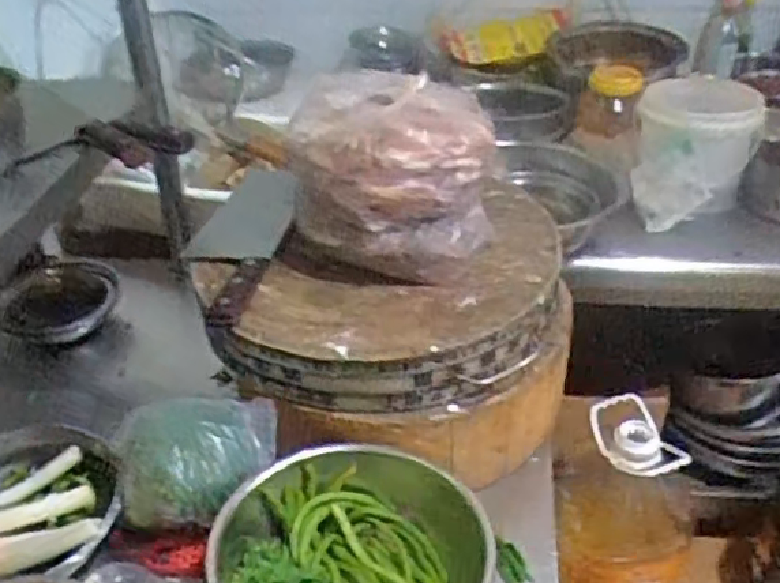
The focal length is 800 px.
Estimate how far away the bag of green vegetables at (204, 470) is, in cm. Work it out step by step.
Opposite edges: (114, 448), (276, 448)
Real size ≈ 15.8 cm
Size in the image = 276 − 114 = 162 px
Depth = focal length × real size ÷ size in the image = 800 × 15.8 ÷ 162 = 78.0 cm
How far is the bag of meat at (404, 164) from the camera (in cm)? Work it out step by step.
Opposite edges: (391, 71), (391, 277)
Real size ≈ 21.9 cm
Size in the image = 277 − 71 = 206 px
Depth = focal length × real size ÷ size in the image = 800 × 21.9 ÷ 206 = 85.0 cm
